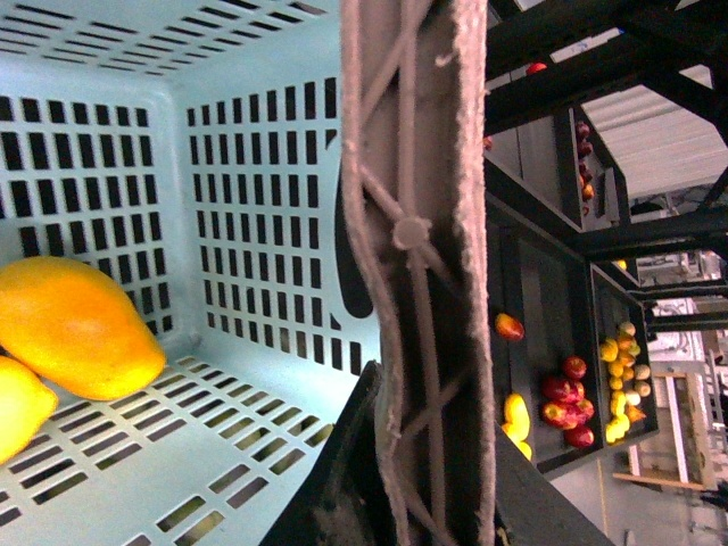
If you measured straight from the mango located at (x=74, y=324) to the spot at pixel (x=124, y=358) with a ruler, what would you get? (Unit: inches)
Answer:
Straight line: 1.4 inches.
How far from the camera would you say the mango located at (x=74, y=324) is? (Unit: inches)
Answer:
Around 9.5 inches.
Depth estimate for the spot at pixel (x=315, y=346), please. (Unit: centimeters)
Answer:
It's about 29.9 centimeters away.
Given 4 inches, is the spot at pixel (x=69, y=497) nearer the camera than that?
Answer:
No
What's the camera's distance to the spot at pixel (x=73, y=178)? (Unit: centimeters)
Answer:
The depth is 27.7 centimeters.
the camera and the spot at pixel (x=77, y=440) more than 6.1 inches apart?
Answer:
Yes
